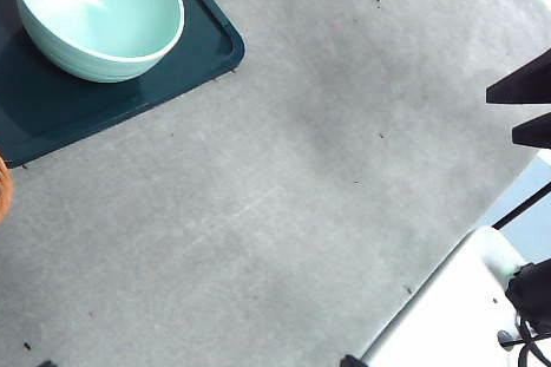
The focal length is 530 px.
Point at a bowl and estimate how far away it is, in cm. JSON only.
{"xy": [104, 19], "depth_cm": 43.1}
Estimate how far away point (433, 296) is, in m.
0.476
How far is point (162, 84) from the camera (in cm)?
43.9
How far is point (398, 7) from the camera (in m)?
0.637
